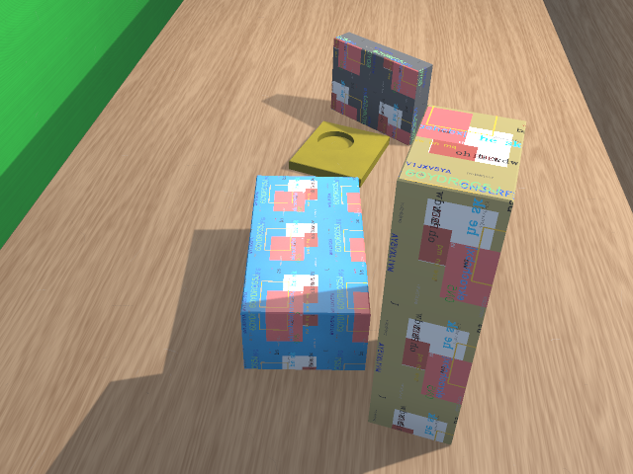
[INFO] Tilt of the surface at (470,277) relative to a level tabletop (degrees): 90°
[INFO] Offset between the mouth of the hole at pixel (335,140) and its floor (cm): 0.6 cm
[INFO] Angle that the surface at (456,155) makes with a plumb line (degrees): 90°
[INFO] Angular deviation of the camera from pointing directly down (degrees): 51°
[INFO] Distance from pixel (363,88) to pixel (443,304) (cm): 38.5 cm
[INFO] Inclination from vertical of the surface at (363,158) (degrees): 90°
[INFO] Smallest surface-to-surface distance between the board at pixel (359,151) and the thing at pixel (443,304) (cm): 18.1 cm
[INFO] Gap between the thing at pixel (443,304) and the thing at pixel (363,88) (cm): 25.6 cm
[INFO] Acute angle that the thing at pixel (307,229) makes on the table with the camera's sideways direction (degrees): 90°
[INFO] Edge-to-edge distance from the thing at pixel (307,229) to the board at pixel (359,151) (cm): 6.3 cm
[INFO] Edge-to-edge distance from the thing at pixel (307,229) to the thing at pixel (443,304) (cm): 1.2 cm
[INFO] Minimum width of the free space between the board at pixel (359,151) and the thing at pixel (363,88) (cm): 1.1 cm
